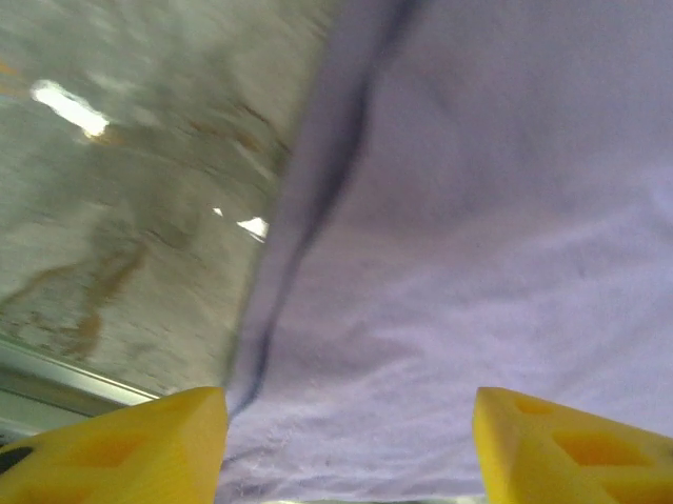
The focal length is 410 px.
Of point (198, 254) and point (252, 462), the camera is farther from point (252, 462).
The camera's distance to point (320, 395) is greater than its distance to point (550, 43) by 4.4 cm.
As far as I can tell, point (541, 124) is 9.5 cm from the camera.
The picture puts point (199, 474) at a depth of 7.9 cm.
